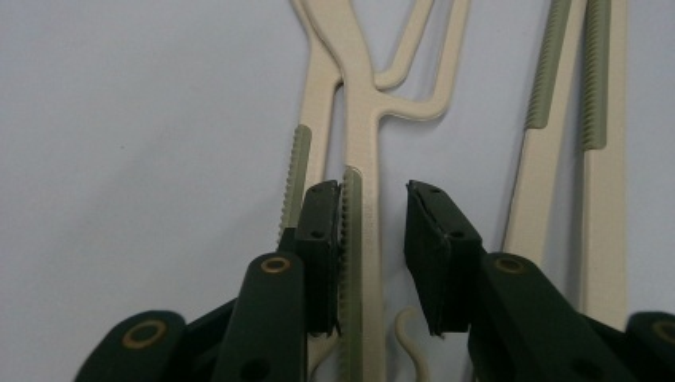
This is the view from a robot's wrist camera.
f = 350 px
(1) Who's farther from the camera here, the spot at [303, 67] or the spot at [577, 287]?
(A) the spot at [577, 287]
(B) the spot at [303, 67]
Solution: B
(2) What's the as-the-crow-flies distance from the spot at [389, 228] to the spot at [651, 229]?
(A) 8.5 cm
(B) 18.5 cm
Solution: A
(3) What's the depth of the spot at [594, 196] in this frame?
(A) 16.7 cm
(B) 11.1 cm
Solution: B
